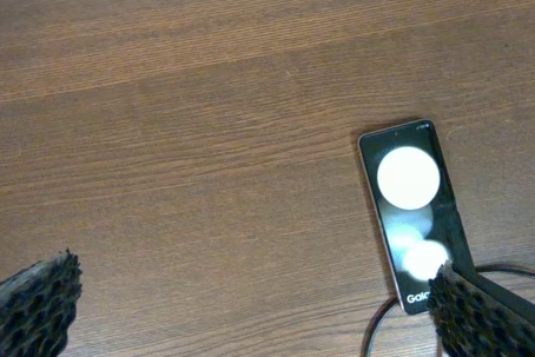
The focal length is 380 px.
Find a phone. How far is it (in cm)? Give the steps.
Pixel: (400, 150)
Edge pixels: (380, 226), (455, 206)
Span in the image = sqrt((455 - 380)**2 + (226 - 206)**2) = 78 px
Physical span ~ 7.0 cm
Depth = focal length * physical span / span in the image = 380 * 7.0 / 78 = 34.1 cm
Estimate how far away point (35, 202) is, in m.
0.353
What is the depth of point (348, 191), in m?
0.352
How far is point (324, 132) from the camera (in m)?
0.355
